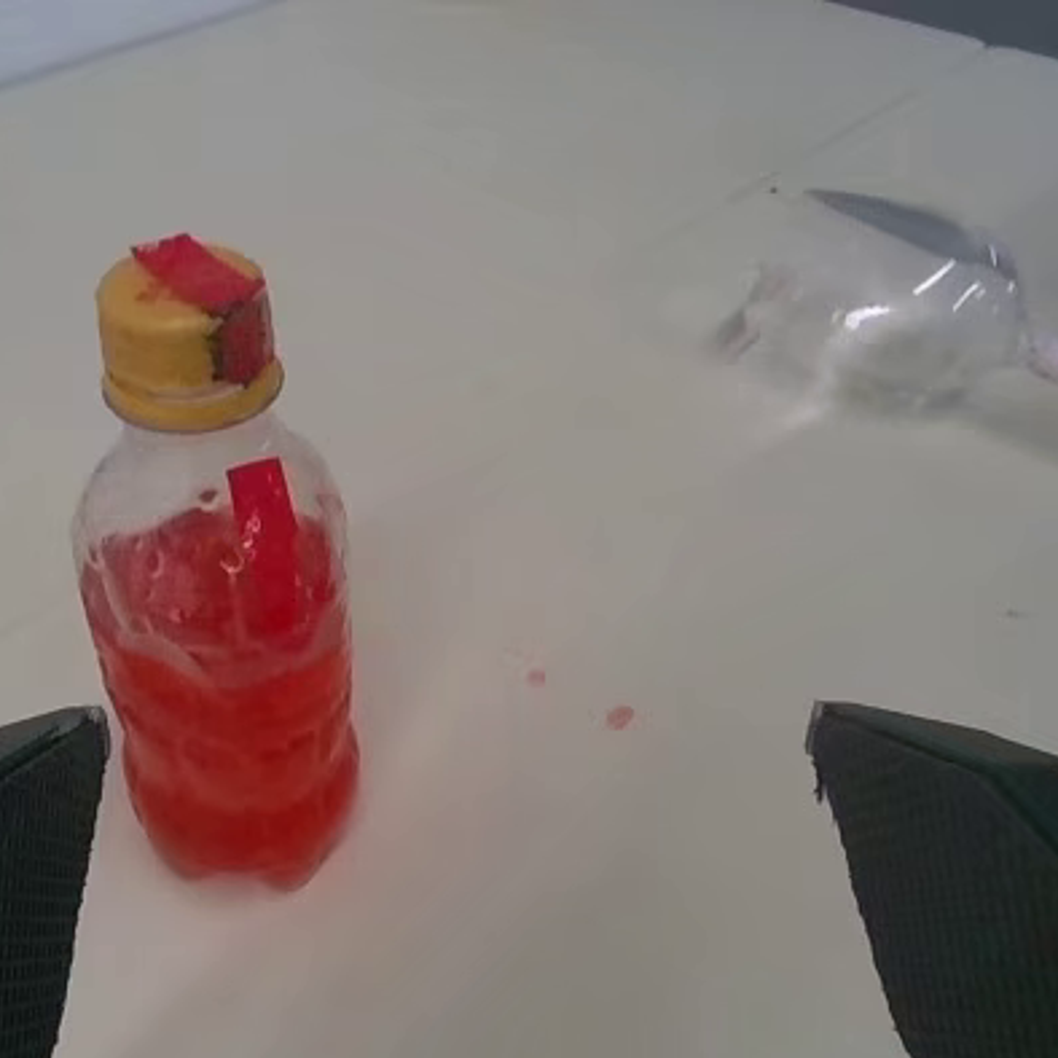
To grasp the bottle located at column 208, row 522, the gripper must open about 54 mm.
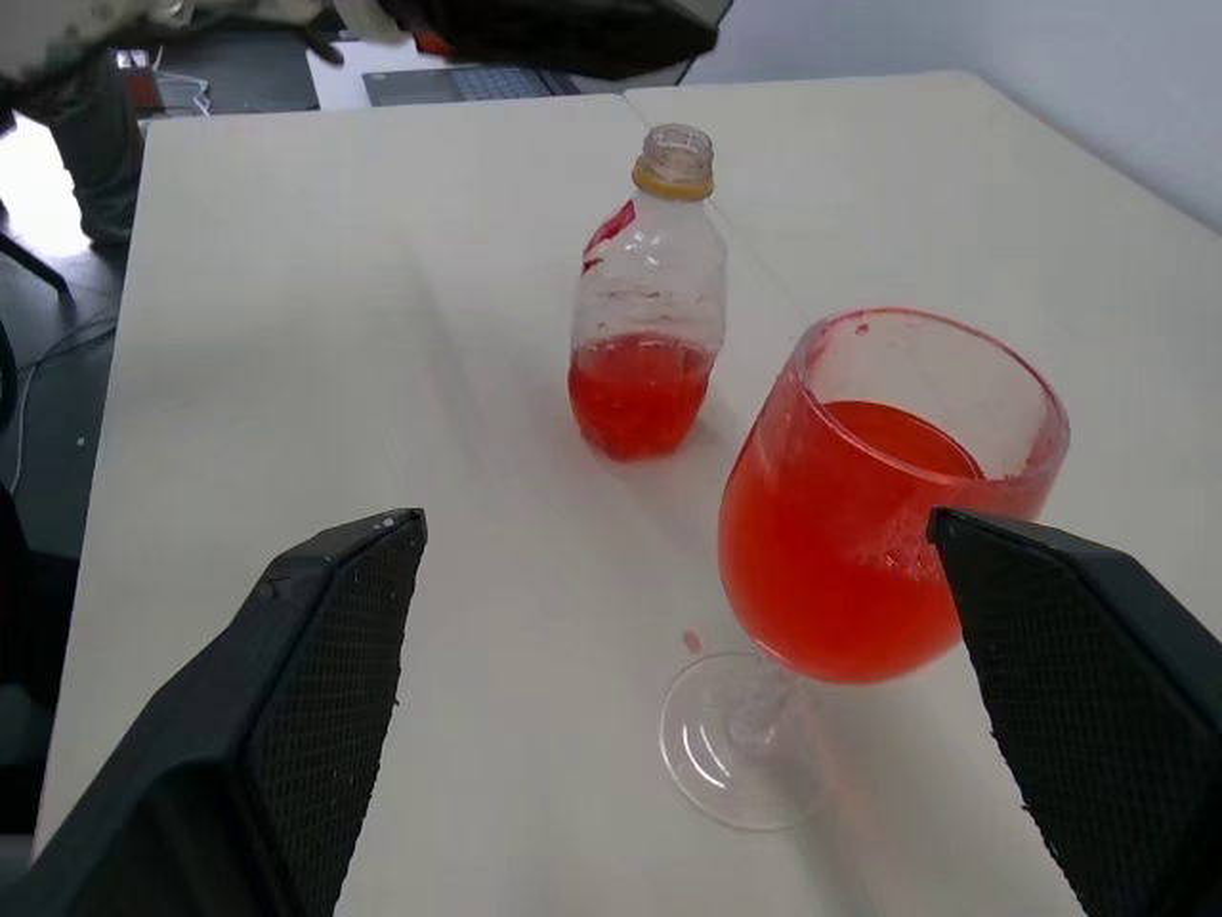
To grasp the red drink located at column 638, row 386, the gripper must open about 61 mm.
